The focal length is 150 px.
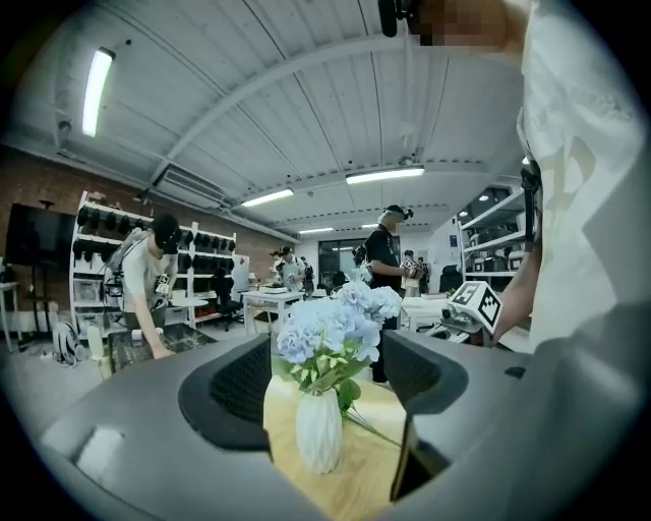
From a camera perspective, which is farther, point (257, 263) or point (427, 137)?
point (257, 263)

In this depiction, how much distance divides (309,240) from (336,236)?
0.90 meters

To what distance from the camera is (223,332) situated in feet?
7.49

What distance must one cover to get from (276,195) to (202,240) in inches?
66.62

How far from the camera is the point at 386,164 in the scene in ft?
7.50

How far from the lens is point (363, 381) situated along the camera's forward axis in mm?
443

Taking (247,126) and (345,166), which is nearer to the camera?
(247,126)

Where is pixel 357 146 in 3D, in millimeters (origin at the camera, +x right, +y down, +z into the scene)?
(431, -1636, 1930)

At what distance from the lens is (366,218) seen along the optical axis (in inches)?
172.80

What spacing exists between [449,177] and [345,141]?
2.16 meters

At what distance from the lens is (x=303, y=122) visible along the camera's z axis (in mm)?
1529

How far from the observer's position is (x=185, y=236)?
7.165 feet

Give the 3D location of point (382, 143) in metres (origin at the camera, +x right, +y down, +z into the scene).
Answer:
(0.790, -1.643, 1.843)

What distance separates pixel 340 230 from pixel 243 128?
3.80 meters

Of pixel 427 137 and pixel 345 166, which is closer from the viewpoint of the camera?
pixel 427 137

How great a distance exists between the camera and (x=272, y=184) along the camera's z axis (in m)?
2.93

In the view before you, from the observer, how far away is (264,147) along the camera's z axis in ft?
6.20
